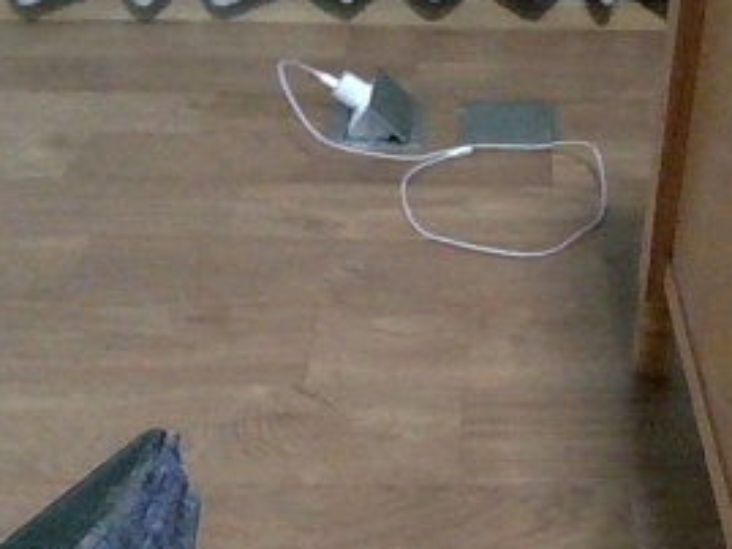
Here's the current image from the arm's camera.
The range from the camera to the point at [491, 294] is 1.05 m.
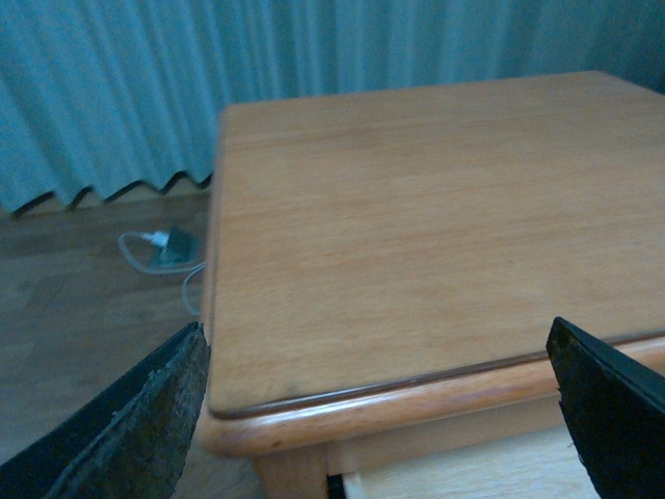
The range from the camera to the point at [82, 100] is 1.16 m.
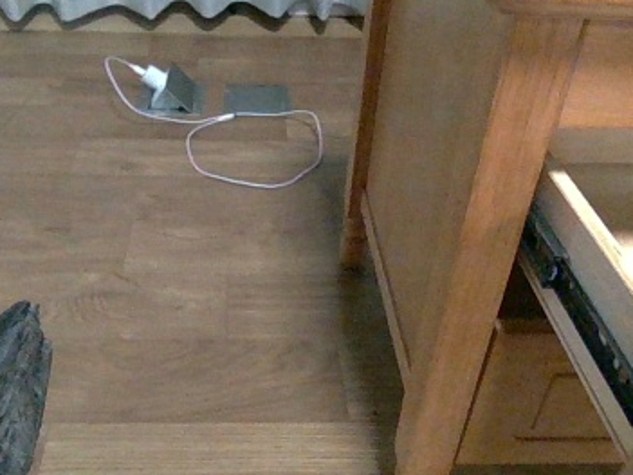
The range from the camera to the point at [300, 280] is 0.94 m.
